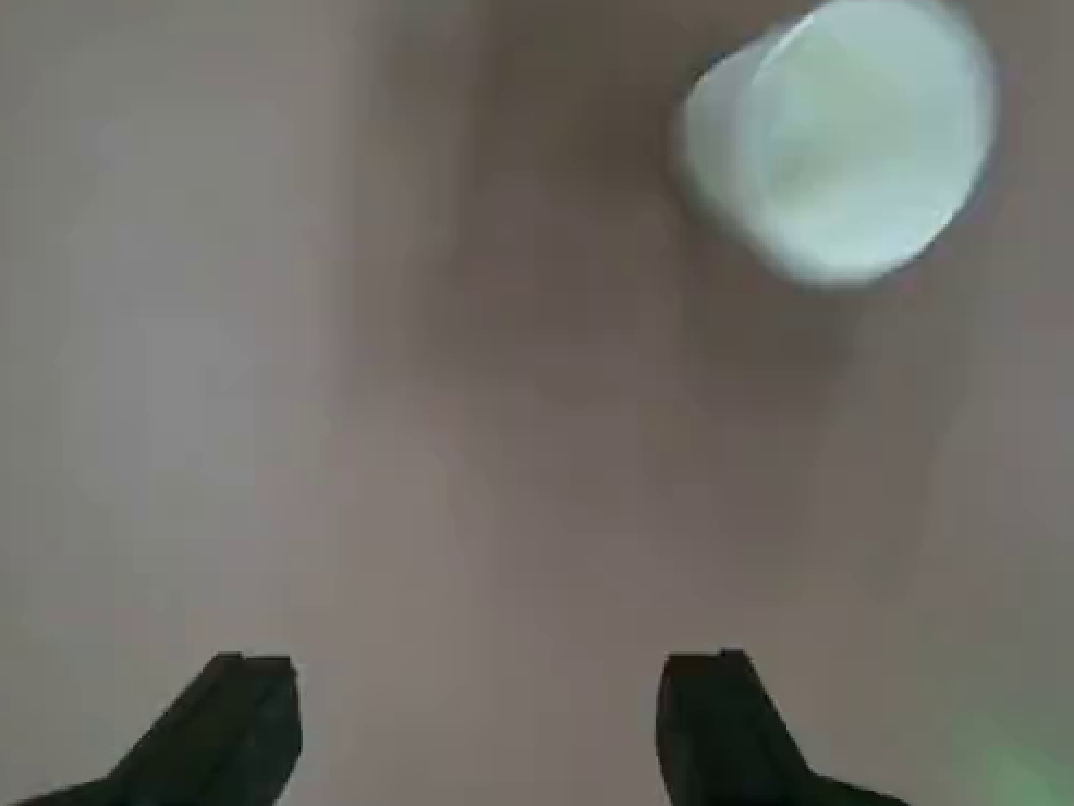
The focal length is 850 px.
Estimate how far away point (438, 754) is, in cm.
37.8
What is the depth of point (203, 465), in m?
0.317
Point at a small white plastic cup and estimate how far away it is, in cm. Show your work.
Position in the image: (839, 133)
Opposite edges: (786, 27), (917, 256)
Size in pixels = sqrt((917 - 786)**2 + (256 - 27)**2) = 264 px
Real size ~ 7.8 cm
Distance = focal length * real size / size in pixels = 850 * 7.8 / 264 = 25.1 cm
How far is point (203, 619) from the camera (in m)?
0.336
